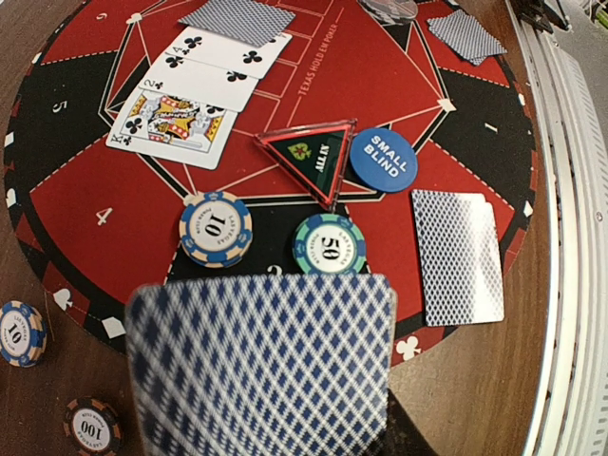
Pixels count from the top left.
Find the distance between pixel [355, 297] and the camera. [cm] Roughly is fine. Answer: About 6 cm
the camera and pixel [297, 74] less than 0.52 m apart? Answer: Yep
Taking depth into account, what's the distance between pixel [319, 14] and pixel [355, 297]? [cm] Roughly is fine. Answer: About 28 cm
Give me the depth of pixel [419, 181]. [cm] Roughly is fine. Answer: About 21 cm
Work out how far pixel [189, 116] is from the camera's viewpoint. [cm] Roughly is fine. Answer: About 19 cm
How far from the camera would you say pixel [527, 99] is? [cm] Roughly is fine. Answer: About 26 cm
